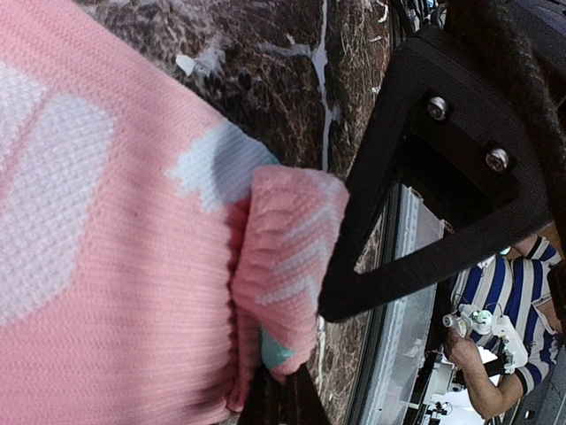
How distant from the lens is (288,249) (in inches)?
2.93

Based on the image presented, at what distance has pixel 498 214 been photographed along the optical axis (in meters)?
0.062

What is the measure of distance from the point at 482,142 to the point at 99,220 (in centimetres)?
8.8

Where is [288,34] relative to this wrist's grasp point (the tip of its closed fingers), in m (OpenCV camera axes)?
(0.003, -0.123, 0.011)

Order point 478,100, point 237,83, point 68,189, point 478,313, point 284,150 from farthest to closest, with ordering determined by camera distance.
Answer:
point 478,313 → point 284,150 → point 237,83 → point 478,100 → point 68,189

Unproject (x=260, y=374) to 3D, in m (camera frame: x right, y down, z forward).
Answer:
(-0.004, 0.046, 0.080)

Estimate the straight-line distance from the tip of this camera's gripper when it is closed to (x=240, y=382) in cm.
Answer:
1.8

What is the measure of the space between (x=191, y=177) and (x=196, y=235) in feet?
0.042

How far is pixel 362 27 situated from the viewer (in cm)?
17.0

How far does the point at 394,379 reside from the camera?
0.321m

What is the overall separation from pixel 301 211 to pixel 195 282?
0.101ft

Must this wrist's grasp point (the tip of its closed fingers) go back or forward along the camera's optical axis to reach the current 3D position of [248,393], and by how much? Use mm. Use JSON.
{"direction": "back", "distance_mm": 21}

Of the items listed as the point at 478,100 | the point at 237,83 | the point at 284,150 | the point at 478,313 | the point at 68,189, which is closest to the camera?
the point at 68,189

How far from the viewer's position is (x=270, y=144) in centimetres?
9.9

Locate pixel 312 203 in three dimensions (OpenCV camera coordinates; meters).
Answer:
(0.009, -0.003, 0.075)

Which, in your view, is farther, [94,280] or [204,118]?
[204,118]

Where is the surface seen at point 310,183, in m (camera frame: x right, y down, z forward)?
(0.009, -0.007, 0.076)

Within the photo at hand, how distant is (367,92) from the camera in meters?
0.175

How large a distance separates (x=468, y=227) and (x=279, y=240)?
4.9 cm

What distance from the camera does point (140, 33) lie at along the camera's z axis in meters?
0.057

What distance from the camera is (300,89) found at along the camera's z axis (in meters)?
0.112

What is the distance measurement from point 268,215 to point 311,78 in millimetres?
73

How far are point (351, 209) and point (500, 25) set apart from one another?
0.226ft

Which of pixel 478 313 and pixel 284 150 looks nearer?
pixel 284 150

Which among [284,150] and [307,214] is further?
[284,150]

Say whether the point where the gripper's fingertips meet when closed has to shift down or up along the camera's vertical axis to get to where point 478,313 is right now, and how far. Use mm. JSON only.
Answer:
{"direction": "down", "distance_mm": 249}

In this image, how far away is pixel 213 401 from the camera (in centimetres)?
7.5
